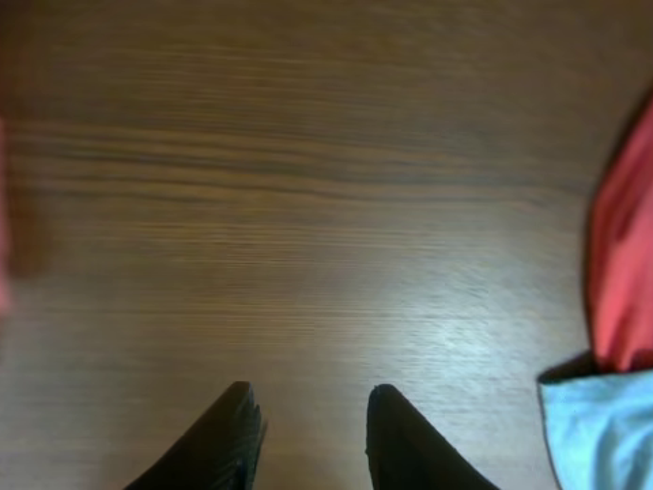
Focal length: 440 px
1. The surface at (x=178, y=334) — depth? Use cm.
Looks like 26.1 centimetres.
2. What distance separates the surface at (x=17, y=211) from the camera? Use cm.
It's 22.8 centimetres away.
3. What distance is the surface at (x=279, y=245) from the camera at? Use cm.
24.9 centimetres or so.
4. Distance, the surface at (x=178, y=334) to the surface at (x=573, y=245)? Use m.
The distance is about 0.241 metres.
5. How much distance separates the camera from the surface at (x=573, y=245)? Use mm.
That's 266 millimetres.
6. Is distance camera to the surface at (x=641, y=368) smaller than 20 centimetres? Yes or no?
No.
